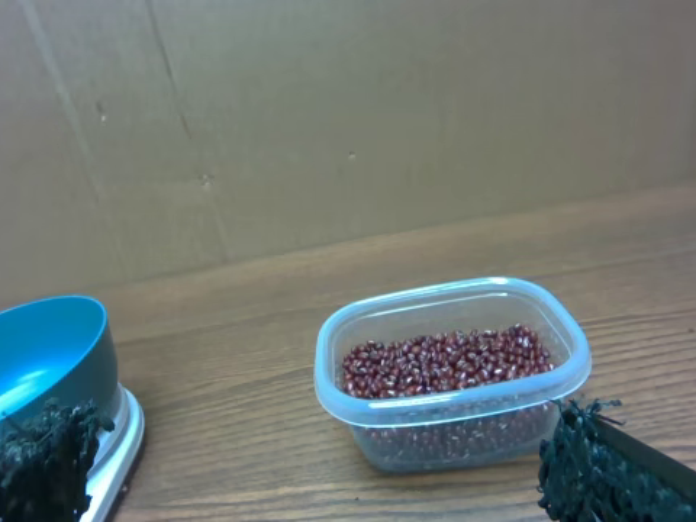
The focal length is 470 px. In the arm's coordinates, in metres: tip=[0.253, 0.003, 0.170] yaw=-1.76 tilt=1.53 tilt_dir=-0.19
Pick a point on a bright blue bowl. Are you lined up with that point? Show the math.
Bright blue bowl: pixel (32, 355)
Where the gripper would land if lowered straight down: below the picture
Gap right in the picture ~ -0.277 m
Gap up in the picture ~ 0.245 m
Picture right, in the arm's axes = (cos(yaw), sin(yaw)) = (cos(-1.76), sin(-1.76)) = (-0.188, -0.982)
Picture up, in the arm's axes = (-sin(yaw), cos(yaw)) = (0.982, -0.188)
Move = gap right * picture right + gap up * picture up = -0.277 * (-0.188, -0.982) + 0.245 * (0.982, -0.188) = (0.293, 0.226) m
Goal = tip + move = (0.253, 0.003) + (0.293, 0.226) = (0.546, 0.229) m
Length of the move = sqrt(0.293**2 + 0.226**2) = 0.370 m
Lined up (within 0.02 m)? 0.370 >= 0.02, so no
